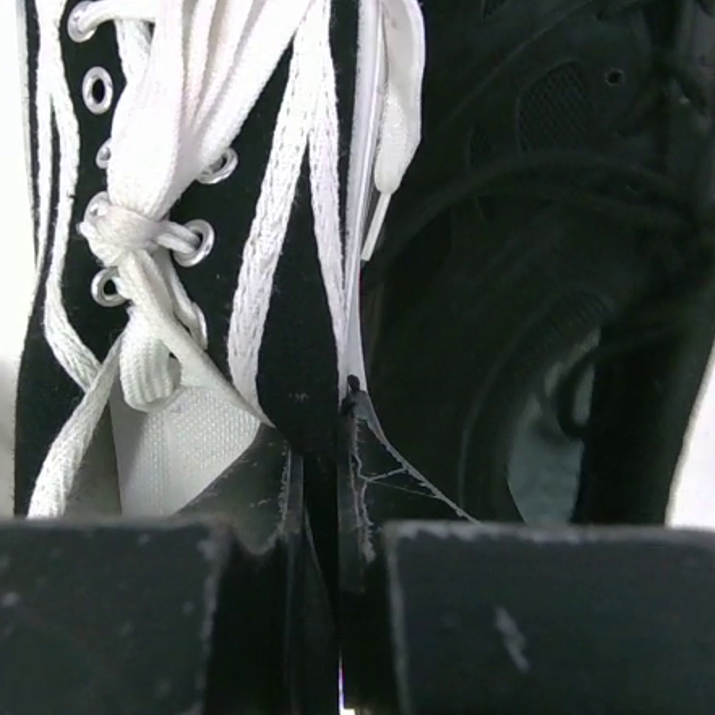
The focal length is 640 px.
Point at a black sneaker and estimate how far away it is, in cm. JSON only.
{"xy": [205, 175], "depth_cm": 11.1}
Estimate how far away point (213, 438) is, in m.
0.124
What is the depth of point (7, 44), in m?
0.192
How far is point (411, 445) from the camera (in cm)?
15.8
